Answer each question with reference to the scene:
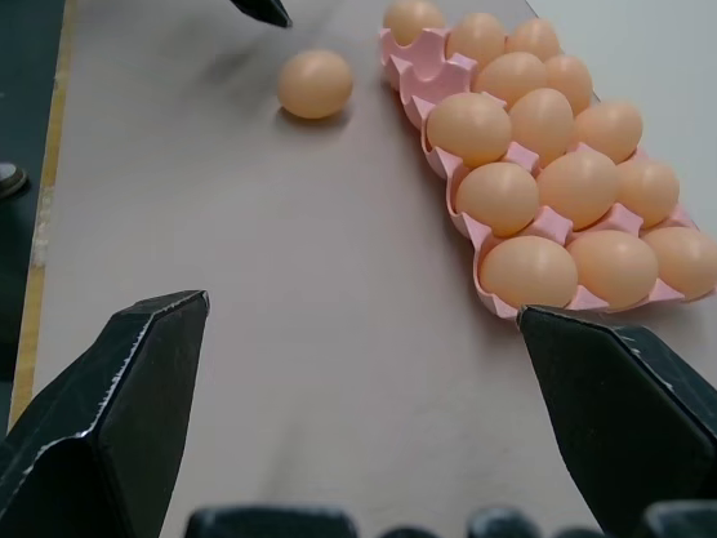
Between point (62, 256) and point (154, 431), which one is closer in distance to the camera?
point (154, 431)

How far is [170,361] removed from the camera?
7.7 centimetres

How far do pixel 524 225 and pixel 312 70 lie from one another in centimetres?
15.1

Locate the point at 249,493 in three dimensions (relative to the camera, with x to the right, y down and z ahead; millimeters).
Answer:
(-41, 84, 186)

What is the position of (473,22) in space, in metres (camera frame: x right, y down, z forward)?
(0.077, -0.166, 0.350)

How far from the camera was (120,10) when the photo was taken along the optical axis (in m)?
0.36

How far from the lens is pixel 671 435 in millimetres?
64

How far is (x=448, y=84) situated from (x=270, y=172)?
0.13 m

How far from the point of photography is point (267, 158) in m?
0.30

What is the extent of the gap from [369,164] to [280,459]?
0.601 feet

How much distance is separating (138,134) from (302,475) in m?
0.21

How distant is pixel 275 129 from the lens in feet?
1.03

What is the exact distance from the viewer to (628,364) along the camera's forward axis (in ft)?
0.23

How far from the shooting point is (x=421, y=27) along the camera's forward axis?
14.22 inches

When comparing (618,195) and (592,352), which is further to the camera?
(618,195)

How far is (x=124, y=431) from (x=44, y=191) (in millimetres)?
244

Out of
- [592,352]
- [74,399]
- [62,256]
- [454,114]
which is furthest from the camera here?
[454,114]

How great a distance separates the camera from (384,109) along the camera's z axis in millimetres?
347

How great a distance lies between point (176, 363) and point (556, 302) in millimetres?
192

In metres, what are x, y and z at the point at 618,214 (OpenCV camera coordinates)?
(0.136, -0.028, 0.274)

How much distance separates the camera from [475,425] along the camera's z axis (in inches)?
8.67

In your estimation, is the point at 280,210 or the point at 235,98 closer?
the point at 280,210

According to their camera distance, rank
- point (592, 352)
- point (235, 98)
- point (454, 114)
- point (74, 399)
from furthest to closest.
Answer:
point (235, 98)
point (454, 114)
point (592, 352)
point (74, 399)
